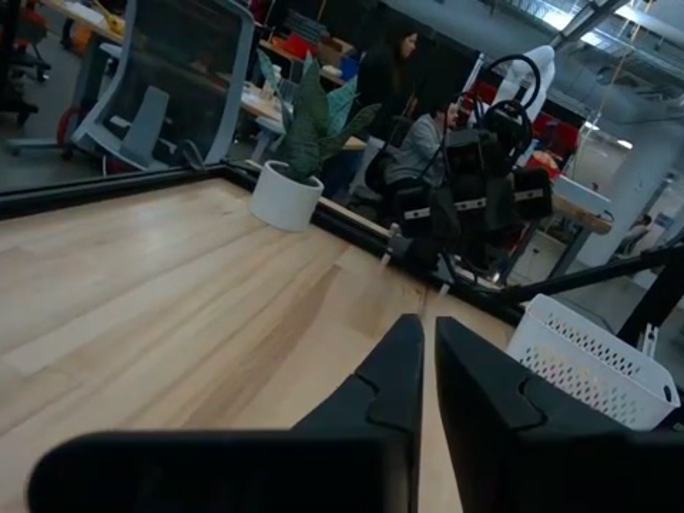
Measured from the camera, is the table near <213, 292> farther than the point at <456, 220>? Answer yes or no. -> no
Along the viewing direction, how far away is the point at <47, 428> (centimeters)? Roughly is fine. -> 27 centimeters
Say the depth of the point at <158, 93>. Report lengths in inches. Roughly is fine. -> 66 inches
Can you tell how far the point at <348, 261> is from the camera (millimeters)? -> 685 millimeters
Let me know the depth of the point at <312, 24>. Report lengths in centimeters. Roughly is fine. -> 457 centimeters
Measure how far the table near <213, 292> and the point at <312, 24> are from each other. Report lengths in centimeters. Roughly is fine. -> 472 centimeters
